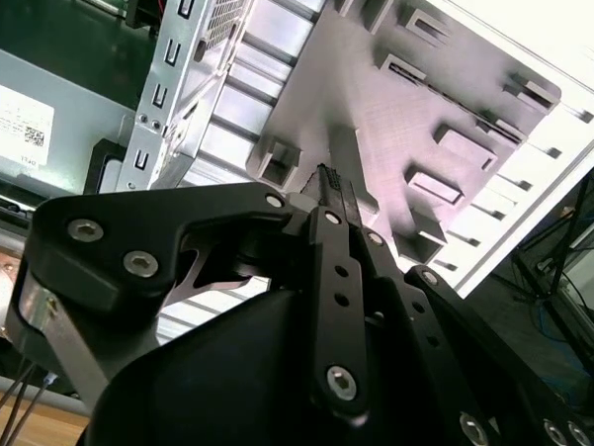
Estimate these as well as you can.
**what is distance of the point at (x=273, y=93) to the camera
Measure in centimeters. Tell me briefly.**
The point at (x=273, y=93) has a depth from the camera of 35.2 centimeters.

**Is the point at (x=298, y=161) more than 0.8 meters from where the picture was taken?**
Nope

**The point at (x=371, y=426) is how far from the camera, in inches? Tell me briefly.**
From the lens, the point at (x=371, y=426) is about 2.7 inches away.

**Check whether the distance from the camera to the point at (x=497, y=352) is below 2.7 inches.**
Nope

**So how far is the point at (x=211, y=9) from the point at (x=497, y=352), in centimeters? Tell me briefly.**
Measured in 3D, the distance from the point at (x=211, y=9) to the point at (x=497, y=352) is 17.4 centimeters.

